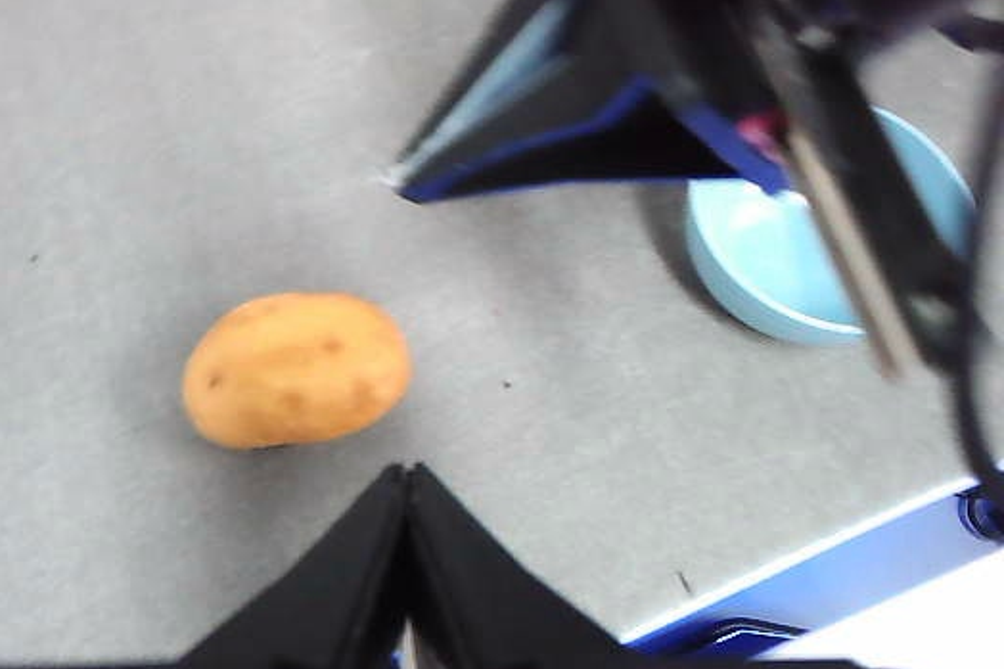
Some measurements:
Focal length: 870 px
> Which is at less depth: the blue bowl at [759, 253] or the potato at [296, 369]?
potato
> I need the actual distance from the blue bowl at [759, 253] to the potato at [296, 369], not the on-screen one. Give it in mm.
237
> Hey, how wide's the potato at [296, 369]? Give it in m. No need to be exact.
0.06
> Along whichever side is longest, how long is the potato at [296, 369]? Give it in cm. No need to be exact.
9
